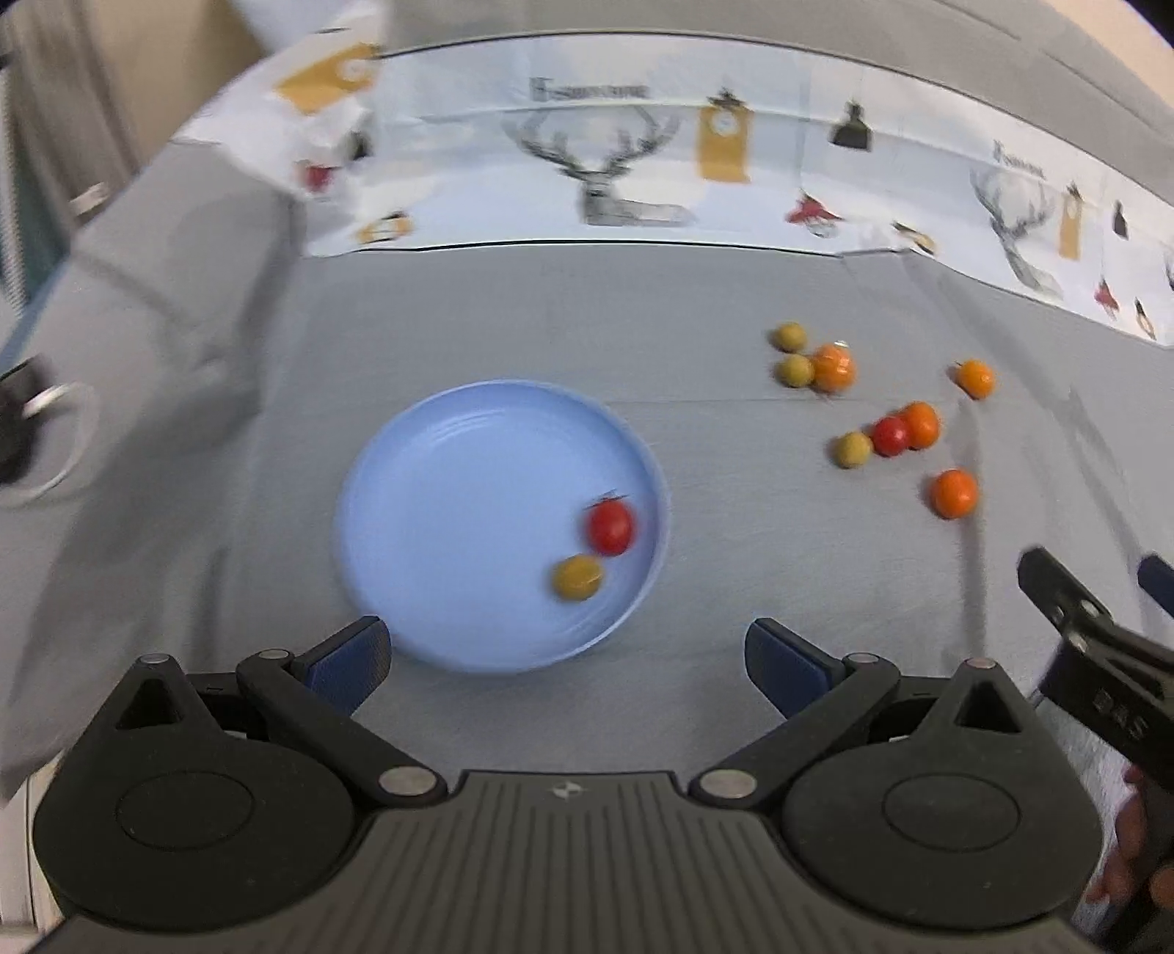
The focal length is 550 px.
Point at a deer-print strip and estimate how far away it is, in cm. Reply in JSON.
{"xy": [624, 146], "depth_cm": 53.6}
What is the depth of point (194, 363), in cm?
28.8
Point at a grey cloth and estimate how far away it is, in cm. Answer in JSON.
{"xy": [513, 316], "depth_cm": 44.0}
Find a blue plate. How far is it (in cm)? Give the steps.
Position in the image: (411, 470)
Endpoints: (337, 527), (667, 527)
Size in the image = 667 - 337 = 330 px
Physical size ≈ 19.7 cm
Depth = focal length × physical size / size in the image = 550 × 19.7 / 330 = 32.8 cm
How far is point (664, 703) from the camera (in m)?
0.284
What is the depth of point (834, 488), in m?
0.360
